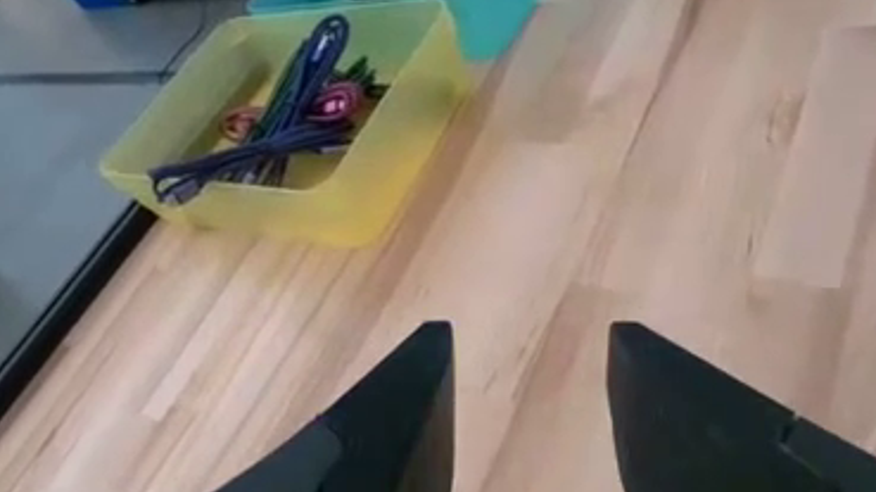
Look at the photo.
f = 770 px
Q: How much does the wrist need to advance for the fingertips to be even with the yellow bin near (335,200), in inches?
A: 13.8
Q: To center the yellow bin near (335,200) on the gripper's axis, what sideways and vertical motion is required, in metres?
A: 0.091 left, 0.089 down
